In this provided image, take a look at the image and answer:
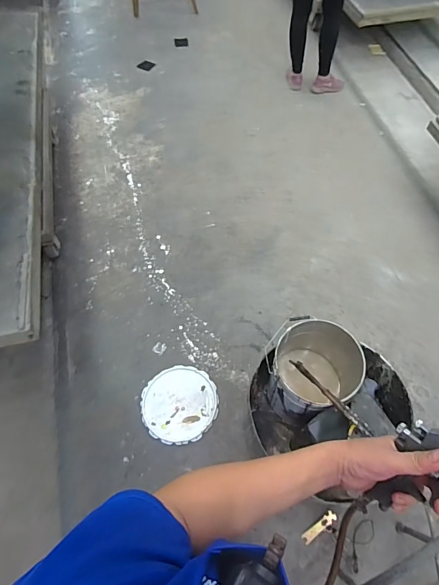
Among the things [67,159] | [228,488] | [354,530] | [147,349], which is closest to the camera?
[228,488]

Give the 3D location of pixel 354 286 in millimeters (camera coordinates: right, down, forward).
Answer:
(651, -28, 1740)

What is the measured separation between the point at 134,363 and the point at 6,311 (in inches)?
21.11

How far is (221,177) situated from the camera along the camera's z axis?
213.4 cm

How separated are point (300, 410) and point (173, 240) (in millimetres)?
1073

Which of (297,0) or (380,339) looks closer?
(380,339)

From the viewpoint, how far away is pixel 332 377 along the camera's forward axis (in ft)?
4.587

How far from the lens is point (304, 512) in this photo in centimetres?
128.9

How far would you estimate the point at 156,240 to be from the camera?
190.7 centimetres

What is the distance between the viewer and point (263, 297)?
68.64 inches

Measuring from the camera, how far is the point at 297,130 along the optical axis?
7.465ft

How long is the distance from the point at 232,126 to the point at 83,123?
915mm

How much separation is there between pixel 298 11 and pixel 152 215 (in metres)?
1.530

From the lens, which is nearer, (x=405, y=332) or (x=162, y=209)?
(x=405, y=332)

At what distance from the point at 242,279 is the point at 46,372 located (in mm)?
943

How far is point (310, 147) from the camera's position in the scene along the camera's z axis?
2.197 m

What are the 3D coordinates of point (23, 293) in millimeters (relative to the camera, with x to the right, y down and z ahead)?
(-668, 5, 1306)

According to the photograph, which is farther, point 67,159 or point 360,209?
point 67,159

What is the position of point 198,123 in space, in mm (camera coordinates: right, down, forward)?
(-126, -1067, 2343)

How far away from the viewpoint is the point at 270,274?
1871 millimetres

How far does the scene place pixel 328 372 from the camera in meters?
1.399

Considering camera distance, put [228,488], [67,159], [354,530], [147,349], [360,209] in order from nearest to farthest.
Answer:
[228,488] → [354,530] → [147,349] → [360,209] → [67,159]

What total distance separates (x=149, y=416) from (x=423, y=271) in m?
1.527
